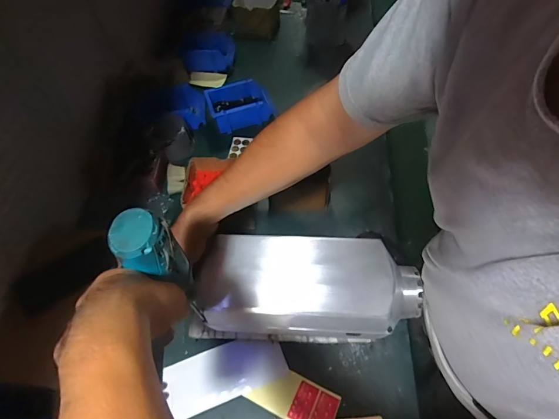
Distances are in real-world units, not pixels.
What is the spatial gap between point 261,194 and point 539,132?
0.338 metres

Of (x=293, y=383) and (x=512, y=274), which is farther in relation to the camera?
(x=293, y=383)

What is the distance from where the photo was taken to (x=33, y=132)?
72.5 centimetres

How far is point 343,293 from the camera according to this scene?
0.516 m

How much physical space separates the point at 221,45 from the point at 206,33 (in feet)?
0.264

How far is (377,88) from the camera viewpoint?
1.052 feet

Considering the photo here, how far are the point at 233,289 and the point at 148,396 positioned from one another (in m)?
0.355

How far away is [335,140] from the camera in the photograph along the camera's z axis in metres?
0.423

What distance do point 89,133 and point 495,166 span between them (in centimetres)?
83.8

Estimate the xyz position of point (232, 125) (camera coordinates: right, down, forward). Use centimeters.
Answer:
(-13.0, -23.3, 96.4)

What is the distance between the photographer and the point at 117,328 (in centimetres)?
20.2

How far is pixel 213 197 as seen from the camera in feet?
1.593

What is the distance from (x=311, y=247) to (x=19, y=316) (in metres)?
0.570

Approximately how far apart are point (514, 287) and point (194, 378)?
58.0 centimetres

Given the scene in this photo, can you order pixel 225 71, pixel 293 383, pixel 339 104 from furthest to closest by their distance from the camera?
pixel 225 71 → pixel 293 383 → pixel 339 104

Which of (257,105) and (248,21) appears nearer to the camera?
(257,105)

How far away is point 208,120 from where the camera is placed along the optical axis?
1001 mm

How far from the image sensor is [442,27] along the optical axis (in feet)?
0.828

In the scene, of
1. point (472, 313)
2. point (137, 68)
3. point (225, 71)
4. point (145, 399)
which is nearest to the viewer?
point (145, 399)

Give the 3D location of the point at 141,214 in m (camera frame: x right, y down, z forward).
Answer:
(-0.120, 0.004, 0.304)

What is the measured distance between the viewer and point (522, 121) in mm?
194

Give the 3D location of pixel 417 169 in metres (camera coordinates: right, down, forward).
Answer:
(0.348, -0.102, 0.882)

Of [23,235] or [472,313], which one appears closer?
[472,313]
